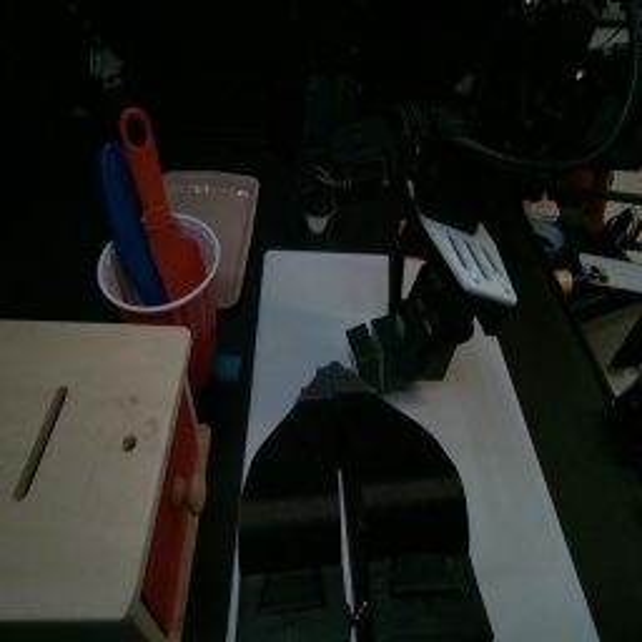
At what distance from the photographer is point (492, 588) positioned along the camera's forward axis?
317mm

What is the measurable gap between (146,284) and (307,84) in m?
0.45

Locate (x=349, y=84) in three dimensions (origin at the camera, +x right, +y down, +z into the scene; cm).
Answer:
(5.1, -33.0, 69.4)

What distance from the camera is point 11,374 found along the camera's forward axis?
0.890ft

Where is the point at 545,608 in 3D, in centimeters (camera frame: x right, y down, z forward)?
(18.2, 17.1, 31.1)

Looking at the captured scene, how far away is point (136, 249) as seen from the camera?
0.36 metres

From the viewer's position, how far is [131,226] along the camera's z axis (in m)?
0.35

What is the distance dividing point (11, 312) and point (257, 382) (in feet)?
1.02

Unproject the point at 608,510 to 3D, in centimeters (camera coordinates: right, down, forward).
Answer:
(26.9, 12.8, 35.9)

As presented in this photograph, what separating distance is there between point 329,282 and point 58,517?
13.95 inches

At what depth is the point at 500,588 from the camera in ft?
1.04

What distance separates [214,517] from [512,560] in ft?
0.86

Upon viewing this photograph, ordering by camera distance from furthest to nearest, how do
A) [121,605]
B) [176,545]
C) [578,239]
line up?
[578,239], [176,545], [121,605]

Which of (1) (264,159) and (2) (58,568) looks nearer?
(2) (58,568)

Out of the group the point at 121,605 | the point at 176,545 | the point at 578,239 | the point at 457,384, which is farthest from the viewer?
the point at 578,239

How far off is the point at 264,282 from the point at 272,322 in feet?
0.18

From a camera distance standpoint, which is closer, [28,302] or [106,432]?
[106,432]

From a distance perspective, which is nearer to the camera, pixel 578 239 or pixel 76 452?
pixel 76 452

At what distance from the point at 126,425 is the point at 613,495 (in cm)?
43.1

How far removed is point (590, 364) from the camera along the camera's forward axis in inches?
17.87

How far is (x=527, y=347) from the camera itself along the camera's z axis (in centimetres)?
46.5

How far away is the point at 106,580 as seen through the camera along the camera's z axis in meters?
0.20

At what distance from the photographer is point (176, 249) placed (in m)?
0.38
